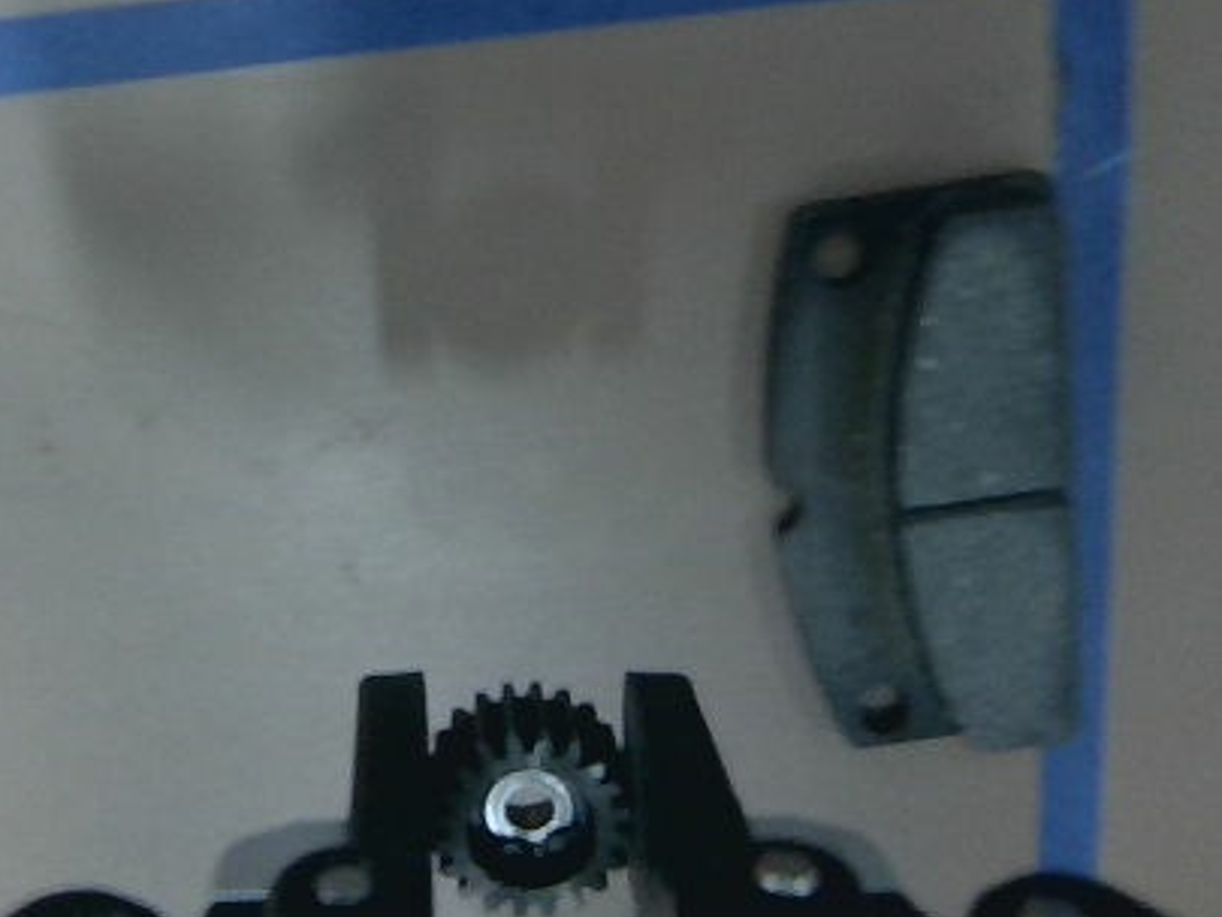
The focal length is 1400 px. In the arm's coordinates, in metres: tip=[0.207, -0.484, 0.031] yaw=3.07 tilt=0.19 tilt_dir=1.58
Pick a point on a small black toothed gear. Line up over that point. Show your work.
Small black toothed gear: at (523, 764)
Where the gripper would land: (523, 760)
Error right in the image ≈ -0.001 m
Error up in the image ≈ 0.007 m
Image right, in the arm's axes = (cos(yaw), sin(yaw)) = (cos(3.07), sin(3.07)) = (-0.997, 0.072)
Image up, in the arm's axes = (-sin(yaw), cos(yaw)) = (-0.072, -0.997)
Move = error right * image right + error up * image up = -0.001 * (-0.997, 0.072) + 0.007 * (-0.072, -0.997) = (0.000, -0.007) m
Target = tip + move = (0.207, -0.484) + (0.000, -0.007) = (0.207, -0.491) m
Length of the move = sqrt(0.000^2 + (-0.007)^2) = 0.007 m
Lined up before the move (within 0.02 m)? 0.007 < 0.02, so yes
